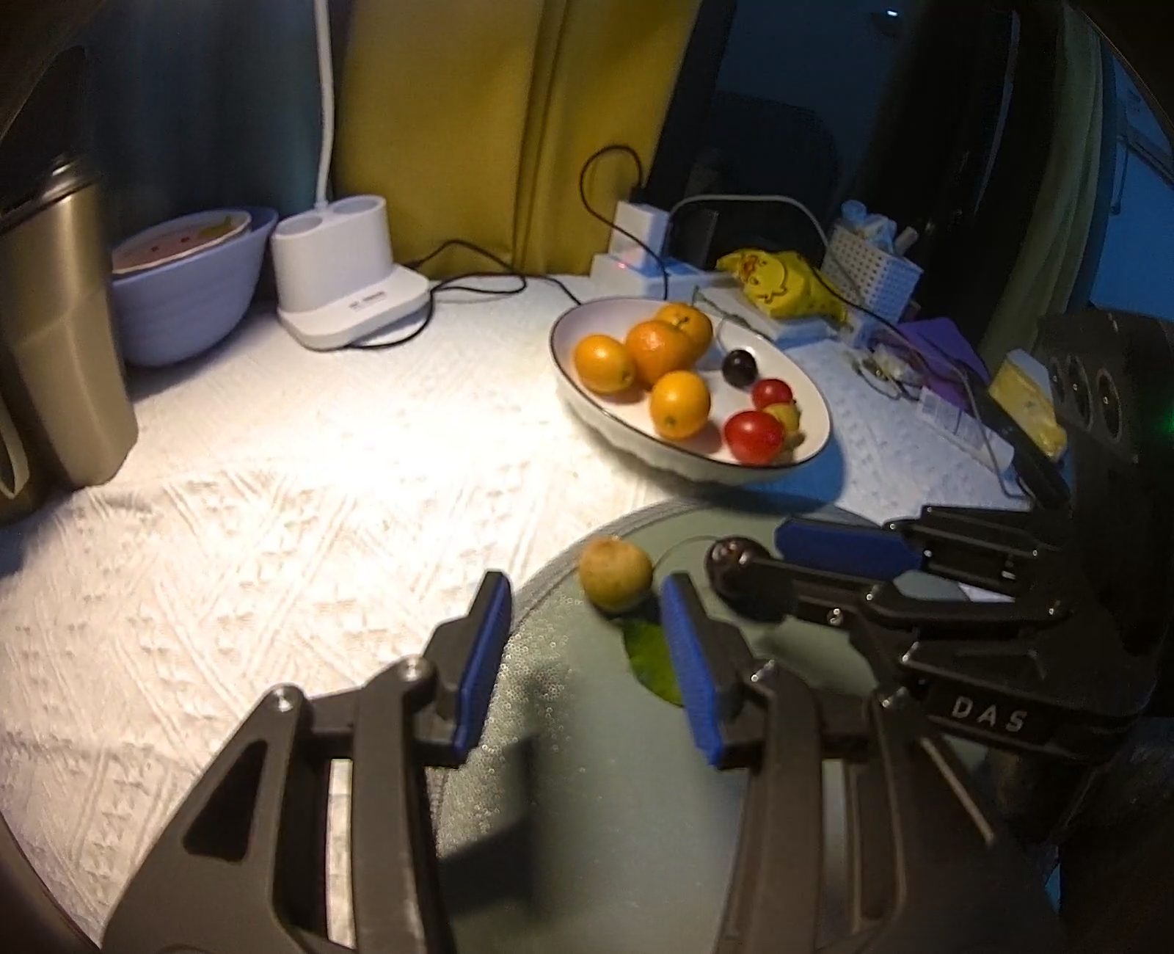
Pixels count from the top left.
Not the length, the width: how wide is the small brownish-green fruit at x=613, y=568? I need it in mm.
Answer: 27 millimetres
What's the as-the-crow-flies distance from the orange at x=679, y=405 to the white basket at x=878, y=279?
A. 388 millimetres
B. 115 millimetres
C. 212 millimetres
Answer: A
